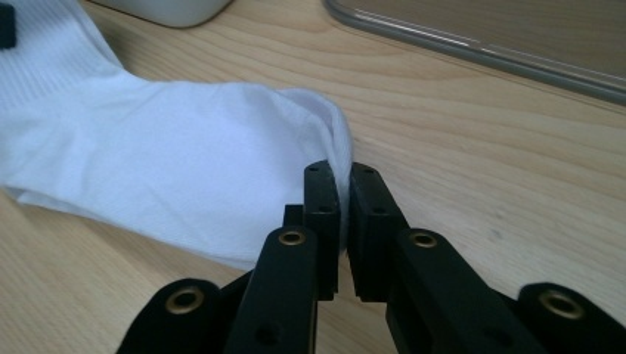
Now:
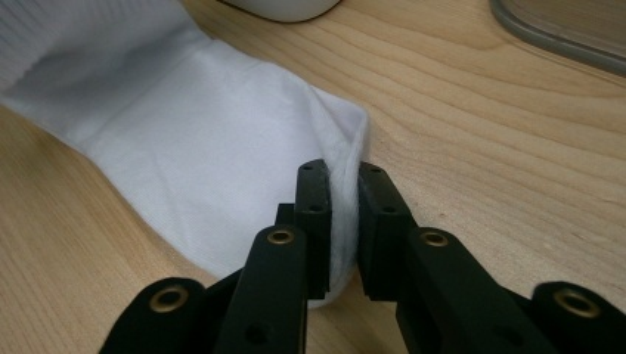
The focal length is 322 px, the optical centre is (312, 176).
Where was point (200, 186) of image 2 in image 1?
[114, 145]
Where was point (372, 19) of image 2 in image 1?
[245, 20]
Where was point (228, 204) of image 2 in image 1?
[134, 153]
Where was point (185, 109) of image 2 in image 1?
[105, 96]
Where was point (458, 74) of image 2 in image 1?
[298, 50]
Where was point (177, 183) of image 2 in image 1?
[98, 145]
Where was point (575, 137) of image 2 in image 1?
[366, 82]
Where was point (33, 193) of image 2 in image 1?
out of view
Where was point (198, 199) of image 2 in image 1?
[113, 153]
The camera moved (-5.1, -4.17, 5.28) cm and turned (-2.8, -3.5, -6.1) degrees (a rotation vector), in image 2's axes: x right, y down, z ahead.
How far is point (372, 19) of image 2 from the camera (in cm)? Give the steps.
Same point in image 1: (245, 20)
Lens distortion: small
With the camera's turn undone = (245, 20) rotated by (2.8, 3.5, 6.1) degrees = (282, -4)
Parallax in x = 282 - 372 = -90 px
Pixels from centre = 282 - 312 = -30 px
Depth = (focal length × move right - pixels from centre × move ahead) / parallax = (322 × (-5.1) - (-30) × 5.28) / (-90) = (-1642.2 - (-158.4)) / (-90) = -1483.8 / (-90) = 16.5 cm
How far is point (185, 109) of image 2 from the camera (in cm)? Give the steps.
Same point in image 1: (105, 96)
Lens distortion: small
With the camera's turn undone = (105, 96) rotated by (2.8, 3.5, 6.1) degrees = (139, 62)
Parallax in y = 62 - 109 = -47 px
Pixels from centre = 62 - 176 = -114 px
Depth = (focal length × move down - pixels from centre × move ahead) / parallax = (322 × (-4.17) - (-114) × 5.28) / (-47) = (-1342.74 - (-601.92)) / (-47) = -740.82 / (-47) = 15.8 cm
